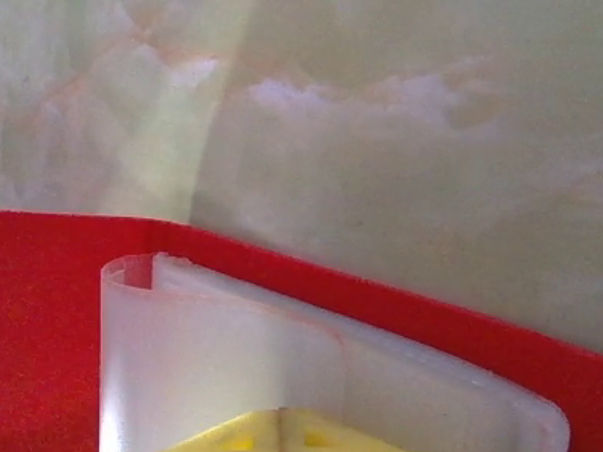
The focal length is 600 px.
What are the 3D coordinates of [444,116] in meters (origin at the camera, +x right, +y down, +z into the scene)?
(0.020, -0.015, 0.084)

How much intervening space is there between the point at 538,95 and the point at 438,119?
13 mm

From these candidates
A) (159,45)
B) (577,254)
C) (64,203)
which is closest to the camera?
(577,254)

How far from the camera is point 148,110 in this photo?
0.383ft

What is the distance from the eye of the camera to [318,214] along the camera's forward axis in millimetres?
98

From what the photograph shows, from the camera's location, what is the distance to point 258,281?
0.338 ft

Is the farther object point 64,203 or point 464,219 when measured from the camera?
point 64,203

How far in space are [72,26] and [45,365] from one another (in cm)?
7.3

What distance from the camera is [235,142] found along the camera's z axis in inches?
4.15

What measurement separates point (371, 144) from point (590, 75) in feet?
0.101

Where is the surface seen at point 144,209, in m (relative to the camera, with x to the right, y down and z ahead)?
(-0.032, -0.003, 0.121)

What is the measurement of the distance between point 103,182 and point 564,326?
0.307 ft

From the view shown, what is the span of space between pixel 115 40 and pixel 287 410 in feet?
0.265

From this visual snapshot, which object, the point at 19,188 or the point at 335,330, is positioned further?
the point at 19,188

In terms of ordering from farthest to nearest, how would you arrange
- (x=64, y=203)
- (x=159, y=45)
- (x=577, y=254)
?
(x=64, y=203) → (x=159, y=45) → (x=577, y=254)

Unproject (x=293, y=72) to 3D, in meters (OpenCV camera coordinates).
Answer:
(-0.001, -0.025, 0.097)

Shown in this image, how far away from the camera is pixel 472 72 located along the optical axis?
81 millimetres

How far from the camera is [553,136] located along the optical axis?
7.7 centimetres

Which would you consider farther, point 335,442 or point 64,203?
point 64,203

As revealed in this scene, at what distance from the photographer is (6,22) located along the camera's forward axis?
141mm

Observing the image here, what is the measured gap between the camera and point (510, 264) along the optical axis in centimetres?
8.2

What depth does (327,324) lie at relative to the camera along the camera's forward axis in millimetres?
92

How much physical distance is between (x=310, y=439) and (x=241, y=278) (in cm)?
3.2
